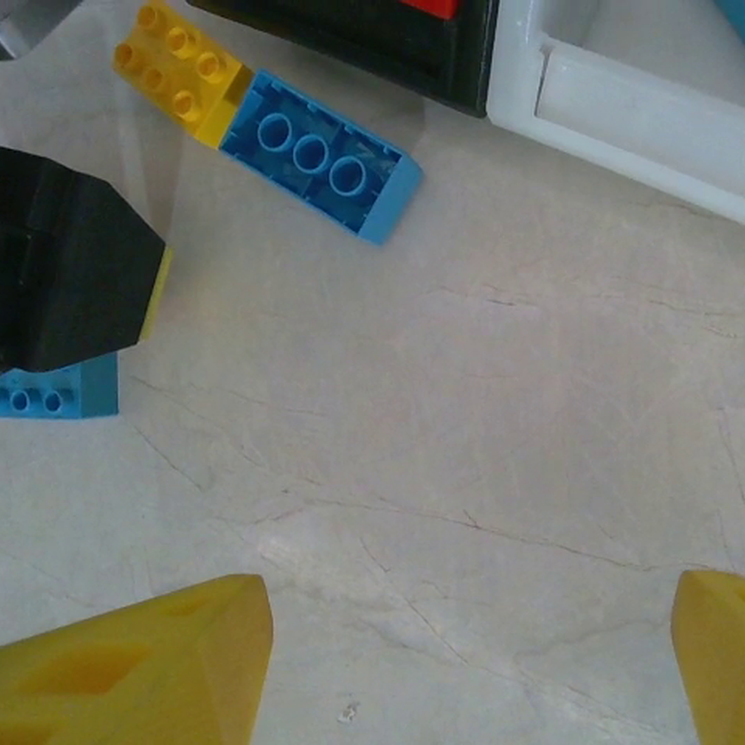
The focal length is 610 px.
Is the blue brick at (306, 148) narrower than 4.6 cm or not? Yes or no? yes
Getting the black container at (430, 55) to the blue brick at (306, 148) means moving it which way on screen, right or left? left
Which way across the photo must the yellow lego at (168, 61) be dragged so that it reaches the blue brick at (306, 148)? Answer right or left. right
